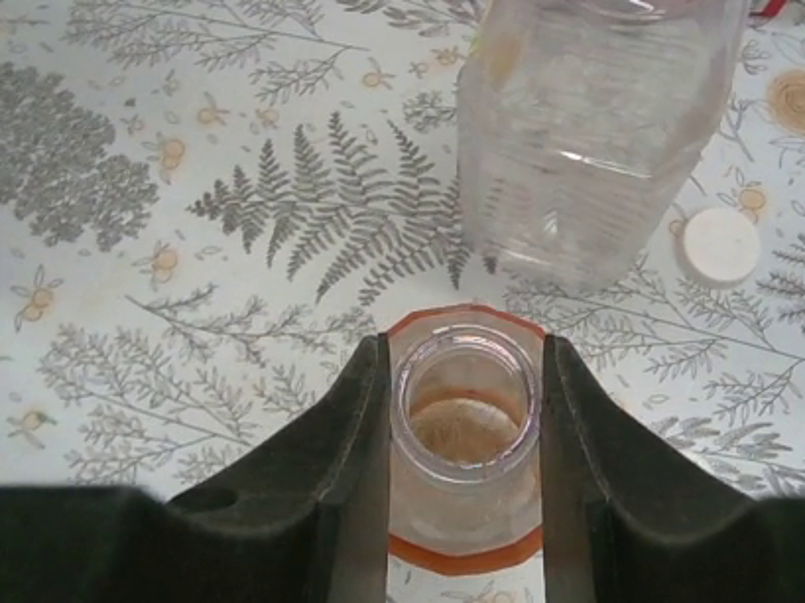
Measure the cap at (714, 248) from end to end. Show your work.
True size ≈ 4.0 cm
Edge pixels: (681, 248), (760, 248)
Size in the image = 760 − 681 = 79 px
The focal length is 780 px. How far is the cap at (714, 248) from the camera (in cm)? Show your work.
Distance = focal length × true size ÷ size in the image = 780 × 4.0 ÷ 79 = 39.5 cm
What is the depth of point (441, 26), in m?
0.423
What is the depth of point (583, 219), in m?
0.283
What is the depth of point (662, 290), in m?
0.378
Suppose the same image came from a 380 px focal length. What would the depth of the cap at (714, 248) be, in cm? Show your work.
Distance = focal length × true size ÷ size in the image = 380 × 4.0 ÷ 79 = 19.2 cm
